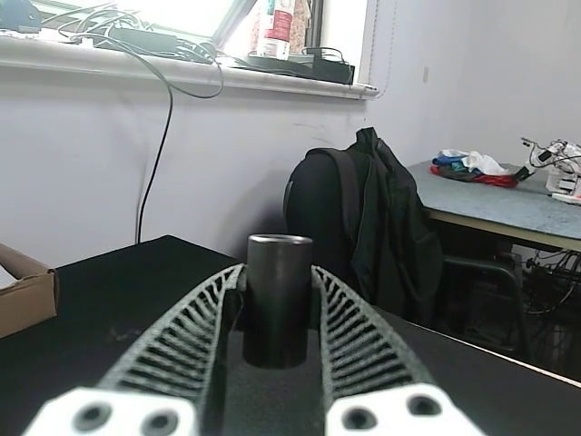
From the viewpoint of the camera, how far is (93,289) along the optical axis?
18.66 inches

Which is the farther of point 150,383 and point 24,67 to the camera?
point 24,67

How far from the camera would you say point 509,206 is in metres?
1.004

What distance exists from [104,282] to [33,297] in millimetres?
95

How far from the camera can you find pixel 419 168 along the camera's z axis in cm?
147.7

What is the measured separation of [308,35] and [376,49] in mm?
258

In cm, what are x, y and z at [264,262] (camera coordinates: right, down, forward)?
(-0.6, 1.5, 12.2)

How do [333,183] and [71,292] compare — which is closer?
[71,292]

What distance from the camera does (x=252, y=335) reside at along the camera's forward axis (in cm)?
12.4

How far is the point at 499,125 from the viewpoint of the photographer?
179.7 cm

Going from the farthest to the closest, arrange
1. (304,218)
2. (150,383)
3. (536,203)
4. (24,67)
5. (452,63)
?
1. (452,63)
2. (536,203)
3. (304,218)
4. (24,67)
5. (150,383)

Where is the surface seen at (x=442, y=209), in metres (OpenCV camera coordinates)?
(0.357, -0.005, 0.941)

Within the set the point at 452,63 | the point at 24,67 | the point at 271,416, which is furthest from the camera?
the point at 452,63

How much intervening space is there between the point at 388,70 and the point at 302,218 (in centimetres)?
76.1

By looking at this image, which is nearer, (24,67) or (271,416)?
(271,416)

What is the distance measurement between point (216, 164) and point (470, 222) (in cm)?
56.8

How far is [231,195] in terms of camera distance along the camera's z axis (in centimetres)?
75.3

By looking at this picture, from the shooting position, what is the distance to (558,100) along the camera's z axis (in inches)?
66.75

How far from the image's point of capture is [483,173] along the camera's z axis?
126.2cm

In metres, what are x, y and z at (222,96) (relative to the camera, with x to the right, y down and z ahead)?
(-0.106, -0.193, 0.695)

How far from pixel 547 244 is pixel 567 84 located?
119.0 centimetres

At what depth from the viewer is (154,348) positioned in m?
0.093

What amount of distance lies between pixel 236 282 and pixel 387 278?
0.719 meters
